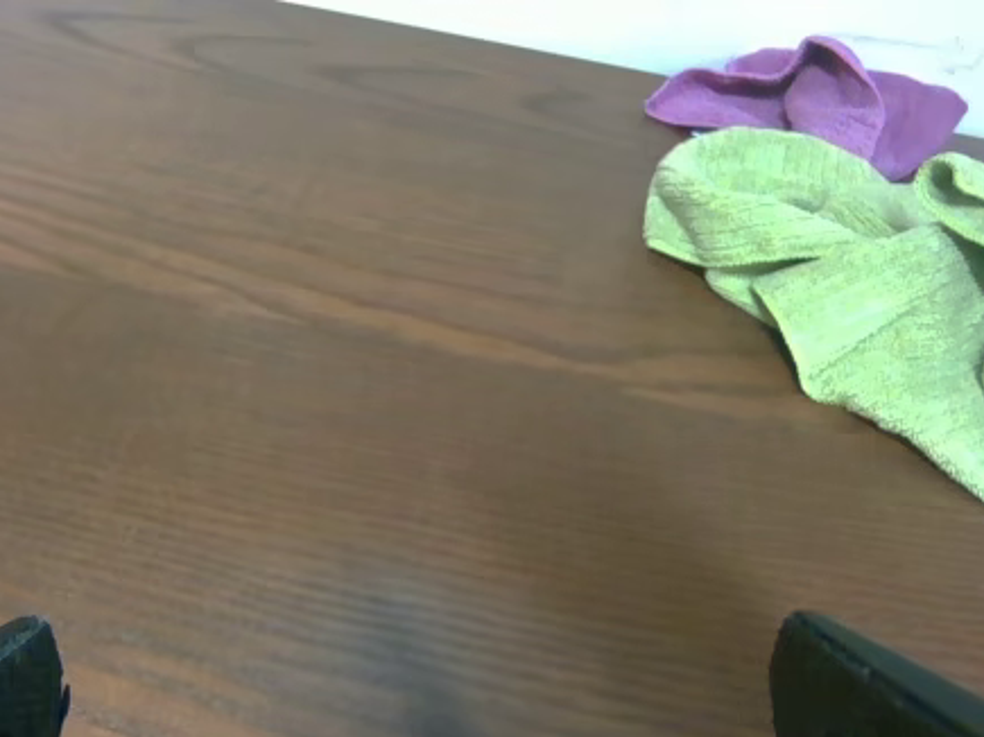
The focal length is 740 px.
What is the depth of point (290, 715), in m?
0.21
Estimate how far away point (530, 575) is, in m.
0.25
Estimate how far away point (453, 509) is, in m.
0.27
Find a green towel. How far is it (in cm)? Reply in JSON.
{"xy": [942, 285], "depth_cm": 31.5}
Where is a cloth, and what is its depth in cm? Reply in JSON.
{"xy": [806, 89], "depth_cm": 46.9}
